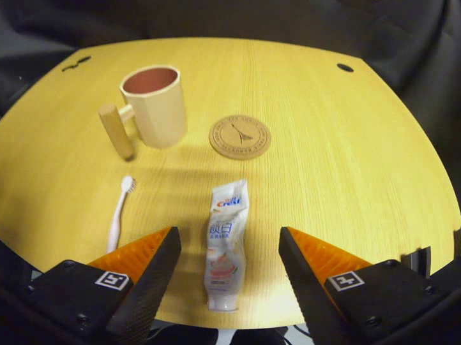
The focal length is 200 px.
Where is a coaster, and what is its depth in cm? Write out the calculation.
Pixel: (241, 137)
Edge pixels: (209, 138), (270, 138)
Apparent size = 270 - 209 = 61 px
Real size ≈ 8.6 cm
Depth = focal length × real size / apparent size = 200 × 8.6 / 61 = 28.2 cm
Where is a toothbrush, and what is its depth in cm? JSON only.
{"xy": [119, 213], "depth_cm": 20.0}
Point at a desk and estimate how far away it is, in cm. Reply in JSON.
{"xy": [343, 162], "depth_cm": 26.3}
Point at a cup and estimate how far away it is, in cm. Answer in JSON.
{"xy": [154, 105], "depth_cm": 21.7}
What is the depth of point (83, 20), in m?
0.452
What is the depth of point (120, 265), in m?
0.080
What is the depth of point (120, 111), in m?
0.208
